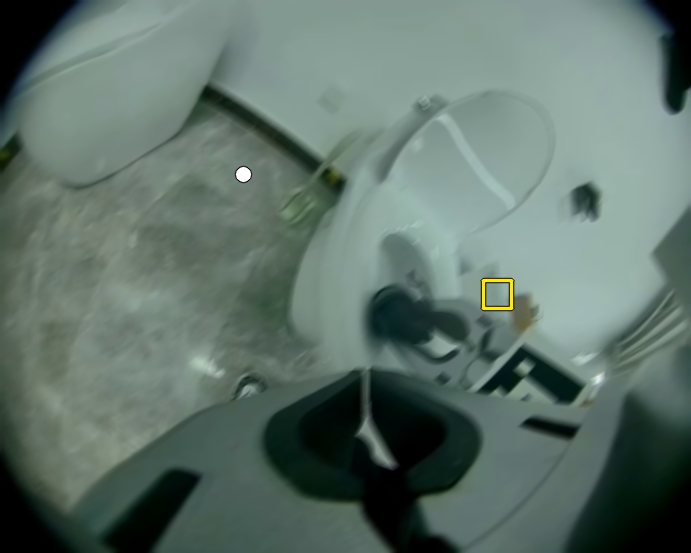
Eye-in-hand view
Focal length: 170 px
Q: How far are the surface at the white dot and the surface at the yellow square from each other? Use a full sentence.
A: distance from the surface at the white dot to the surface at the yellow square is roughly 48.6 inches
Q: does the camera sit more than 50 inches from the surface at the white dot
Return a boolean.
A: False
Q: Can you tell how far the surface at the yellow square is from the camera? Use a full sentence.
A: The z-distance from the camera to the surface at the yellow square is 26.4 inches.
